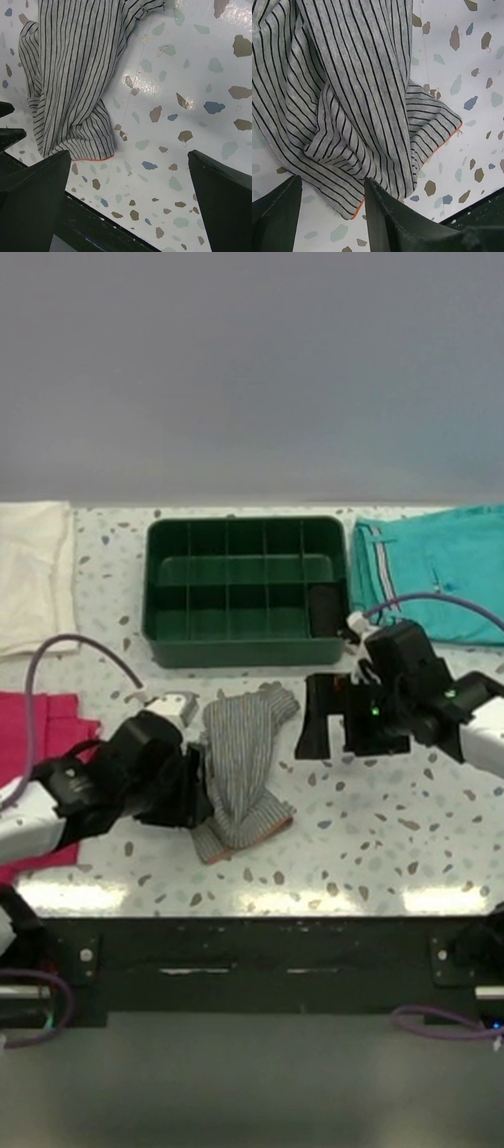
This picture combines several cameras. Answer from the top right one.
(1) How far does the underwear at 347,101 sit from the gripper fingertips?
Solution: The gap is 2.1 in.
